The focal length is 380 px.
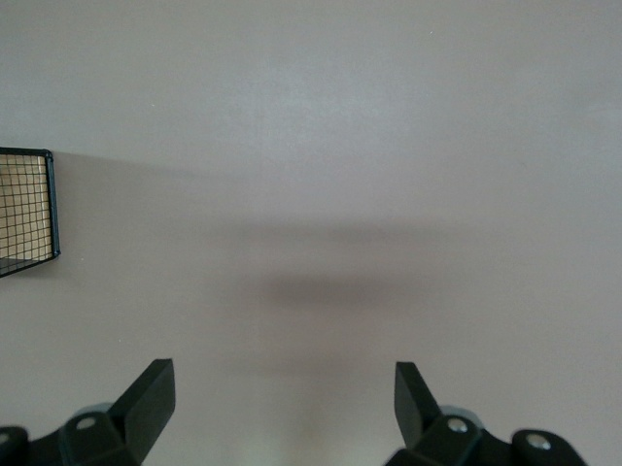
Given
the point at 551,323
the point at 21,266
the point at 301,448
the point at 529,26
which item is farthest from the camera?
the point at 301,448

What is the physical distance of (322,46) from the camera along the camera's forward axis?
50.2 cm

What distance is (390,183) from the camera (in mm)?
535

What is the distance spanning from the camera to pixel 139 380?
131 mm

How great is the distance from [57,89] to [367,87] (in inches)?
16.92

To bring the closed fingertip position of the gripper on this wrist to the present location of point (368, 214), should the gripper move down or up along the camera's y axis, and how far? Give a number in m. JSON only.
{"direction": "up", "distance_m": 0.089}

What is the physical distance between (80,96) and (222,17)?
22.6 centimetres

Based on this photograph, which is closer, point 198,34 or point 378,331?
point 198,34

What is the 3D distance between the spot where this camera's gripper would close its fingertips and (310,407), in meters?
0.492

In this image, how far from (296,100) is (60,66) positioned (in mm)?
328

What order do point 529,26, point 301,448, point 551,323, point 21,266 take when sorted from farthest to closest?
point 301,448, point 551,323, point 21,266, point 529,26

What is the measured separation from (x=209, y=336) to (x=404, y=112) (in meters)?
0.441

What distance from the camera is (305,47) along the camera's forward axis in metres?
0.503

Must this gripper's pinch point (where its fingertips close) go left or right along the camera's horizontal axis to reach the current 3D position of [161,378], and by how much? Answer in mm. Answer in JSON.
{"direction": "left", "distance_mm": 45}

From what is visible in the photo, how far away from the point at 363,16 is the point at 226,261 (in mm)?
389

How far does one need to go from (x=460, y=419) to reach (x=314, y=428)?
0.571m

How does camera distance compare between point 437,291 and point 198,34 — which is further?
point 437,291

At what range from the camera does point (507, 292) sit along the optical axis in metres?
0.563

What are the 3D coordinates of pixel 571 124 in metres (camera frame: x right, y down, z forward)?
(0.358, -0.152, 0.516)

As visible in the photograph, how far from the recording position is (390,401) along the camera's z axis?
0.600m

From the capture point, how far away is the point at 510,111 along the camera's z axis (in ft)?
1.685

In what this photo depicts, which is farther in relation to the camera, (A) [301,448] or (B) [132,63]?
(A) [301,448]

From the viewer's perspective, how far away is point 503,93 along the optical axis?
0.510 meters

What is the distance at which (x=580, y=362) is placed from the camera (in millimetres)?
582

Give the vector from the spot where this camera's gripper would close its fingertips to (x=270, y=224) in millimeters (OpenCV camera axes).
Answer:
(-52, -74, 385)

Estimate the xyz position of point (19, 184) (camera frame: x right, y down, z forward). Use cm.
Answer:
(-40.9, -6.9, 51.9)

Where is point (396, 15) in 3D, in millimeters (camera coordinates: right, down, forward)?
(109, -291, 493)
